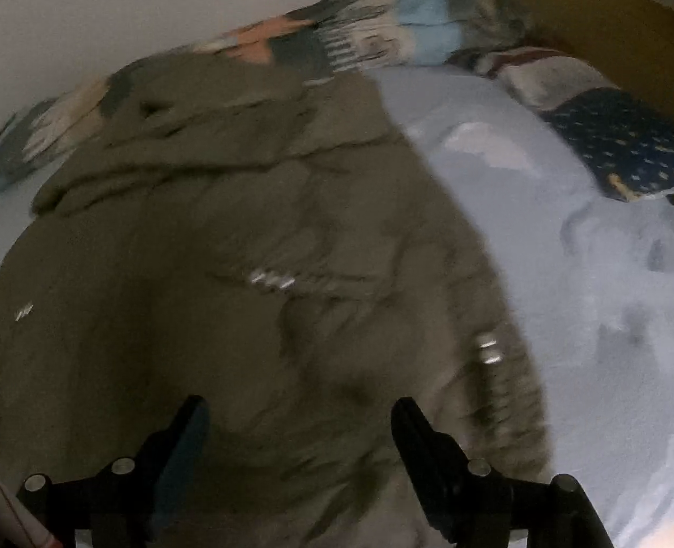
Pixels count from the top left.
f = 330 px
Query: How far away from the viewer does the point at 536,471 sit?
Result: Its depth is about 110 mm.
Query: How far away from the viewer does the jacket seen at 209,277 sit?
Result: Its depth is about 195 mm.
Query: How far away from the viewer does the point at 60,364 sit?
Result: Its depth is about 160 mm.
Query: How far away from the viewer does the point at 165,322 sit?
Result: Its depth is about 175 mm.
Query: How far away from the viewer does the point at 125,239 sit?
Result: Its depth is about 237 mm.
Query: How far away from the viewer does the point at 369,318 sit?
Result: Its depth is about 165 mm.
